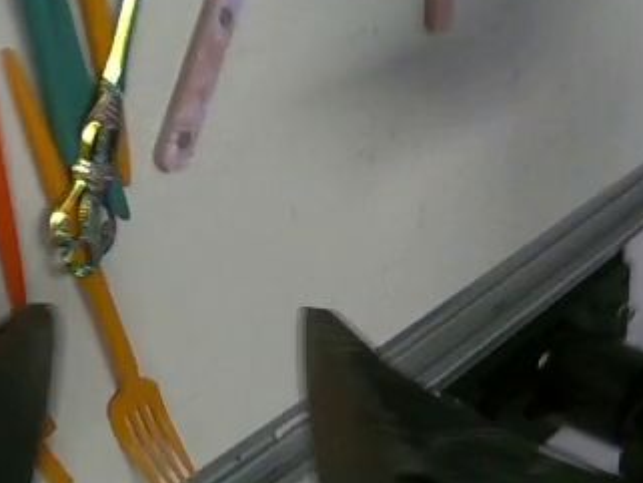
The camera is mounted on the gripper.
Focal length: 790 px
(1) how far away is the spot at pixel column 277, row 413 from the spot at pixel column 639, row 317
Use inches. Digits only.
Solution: 14.5
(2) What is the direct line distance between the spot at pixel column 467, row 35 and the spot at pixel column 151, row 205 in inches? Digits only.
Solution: 7.6
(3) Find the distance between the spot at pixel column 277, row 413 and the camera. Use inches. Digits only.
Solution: 14.3
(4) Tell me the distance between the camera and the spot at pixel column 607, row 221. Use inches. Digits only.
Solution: 21.8
